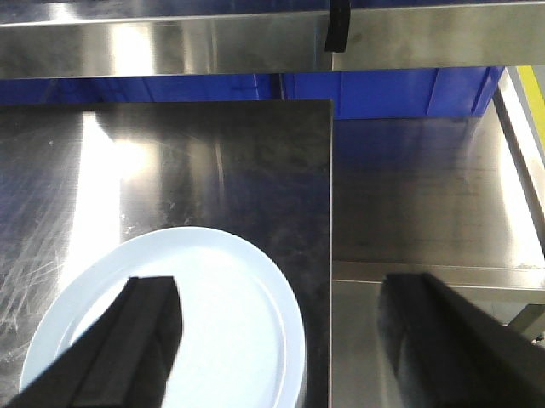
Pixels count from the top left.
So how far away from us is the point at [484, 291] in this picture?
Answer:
28.0 in.
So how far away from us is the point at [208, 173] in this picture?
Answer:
15.5 in.
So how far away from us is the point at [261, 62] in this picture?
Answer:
15.4 in.
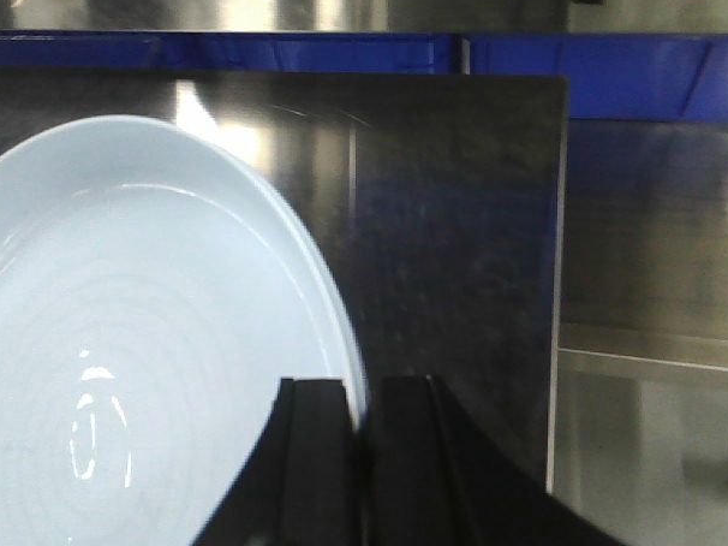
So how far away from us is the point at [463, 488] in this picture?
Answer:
3.2 in.
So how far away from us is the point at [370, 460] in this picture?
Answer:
3.9 in.
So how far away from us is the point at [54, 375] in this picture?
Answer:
7.0 in.
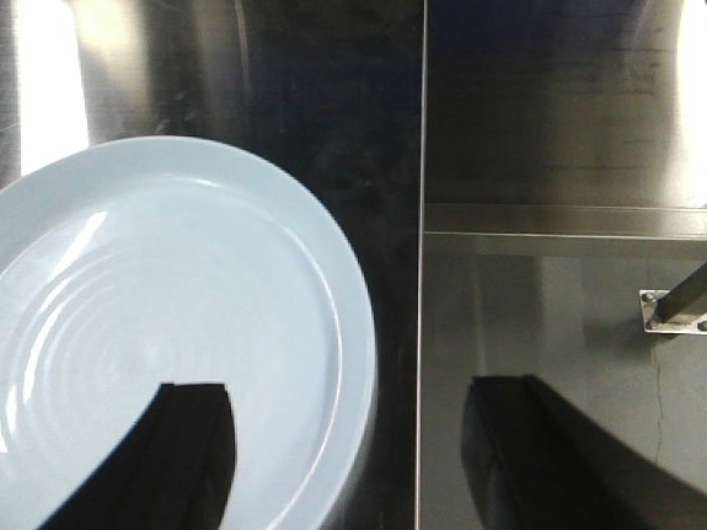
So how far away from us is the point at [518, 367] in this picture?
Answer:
40.1 in.
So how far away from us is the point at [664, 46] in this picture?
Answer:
30.9 in.
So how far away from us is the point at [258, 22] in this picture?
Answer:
12.1 in.
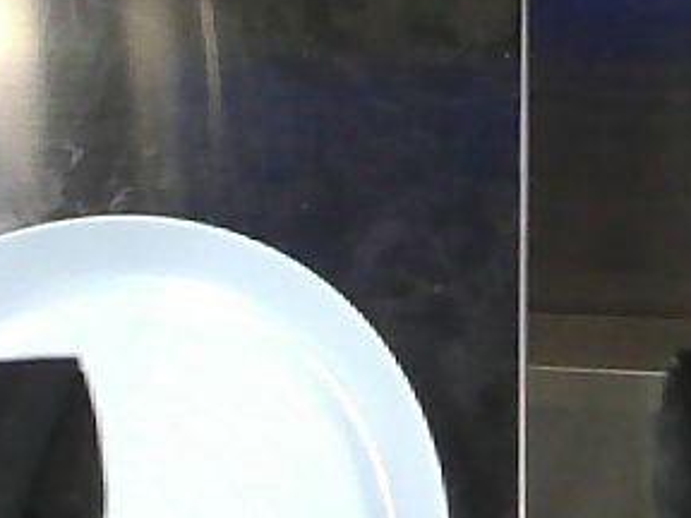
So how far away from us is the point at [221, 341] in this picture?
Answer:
13.0 in.
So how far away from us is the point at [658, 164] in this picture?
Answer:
33.2 in.
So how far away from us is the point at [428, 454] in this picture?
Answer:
11.4 in.
